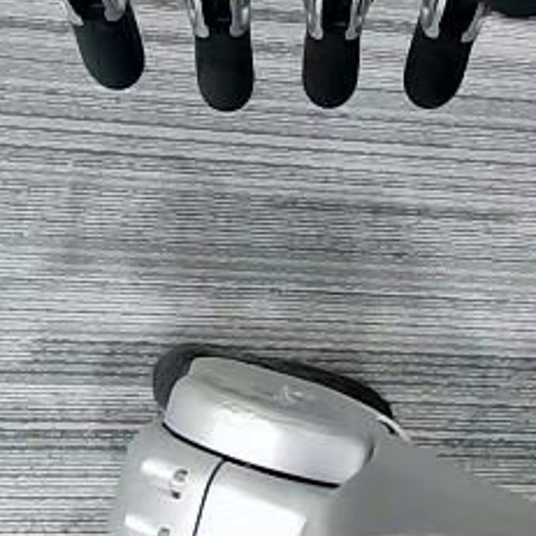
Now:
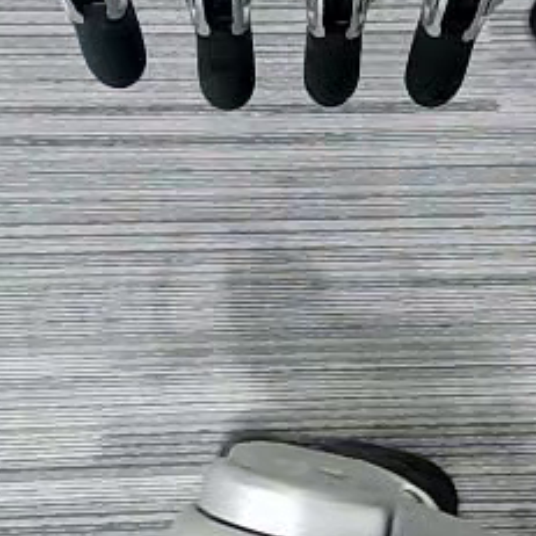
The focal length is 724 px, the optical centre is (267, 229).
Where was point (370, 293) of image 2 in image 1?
[325, 215]
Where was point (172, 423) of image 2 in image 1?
[109, 332]
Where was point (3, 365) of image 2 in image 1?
out of view
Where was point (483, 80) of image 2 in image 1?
hidden
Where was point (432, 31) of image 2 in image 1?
on the gripper
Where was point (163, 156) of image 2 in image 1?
hidden
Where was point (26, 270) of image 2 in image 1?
out of view
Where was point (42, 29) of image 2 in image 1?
out of view
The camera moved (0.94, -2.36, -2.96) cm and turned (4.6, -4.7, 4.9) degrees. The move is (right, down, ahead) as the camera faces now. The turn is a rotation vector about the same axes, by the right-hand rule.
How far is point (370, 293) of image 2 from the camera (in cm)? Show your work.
In image 1: (325, 215)
Lens distortion: small
With the camera's turn undone = (325, 215) rotated by (-4.6, 4.7, -4.9) degrees = (386, 266)
Parallax in y = 266 − 293 = -27 px
Pixels from centre = 266 − 229 = 37 px
Depth = (focal length × move down − pixels from centre × move ahead) ÷ parallax = (724 × (-2.36) − 37 × (-2.96)) ÷ (-27) = (-1708.64 − (-109.52)) ÷ (-27) = -1599.12 ÷ (-27) = 59.2 cm
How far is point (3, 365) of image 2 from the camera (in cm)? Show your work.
In image 1: out of view, so can't triangulate
Depth ≈ 57.9 cm
